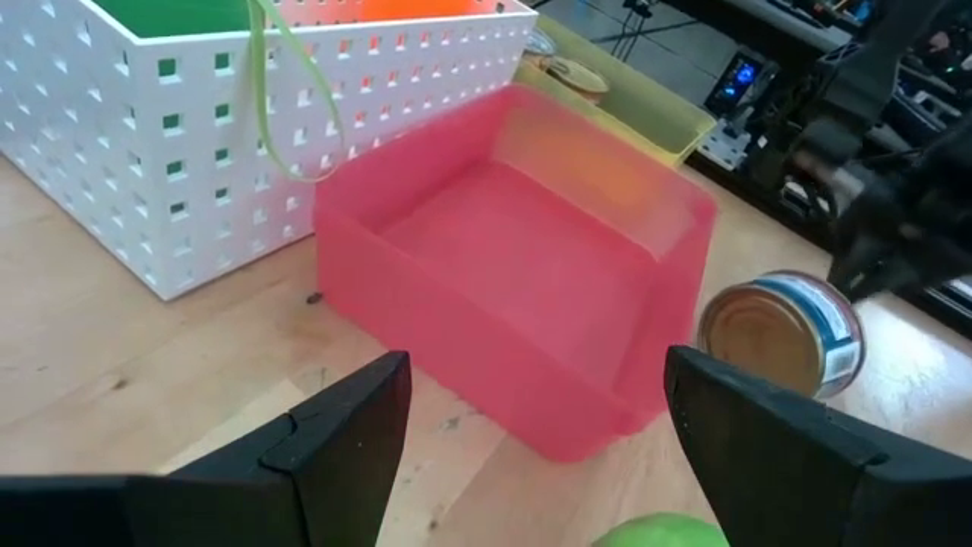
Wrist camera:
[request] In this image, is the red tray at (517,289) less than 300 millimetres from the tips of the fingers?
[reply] Yes
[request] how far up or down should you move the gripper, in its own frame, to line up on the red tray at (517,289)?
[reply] 61 millimetres down
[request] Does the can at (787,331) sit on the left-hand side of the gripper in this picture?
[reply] No
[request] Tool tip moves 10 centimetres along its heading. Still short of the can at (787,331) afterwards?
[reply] Yes
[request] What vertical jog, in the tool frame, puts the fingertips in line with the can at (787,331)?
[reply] 67 millimetres down
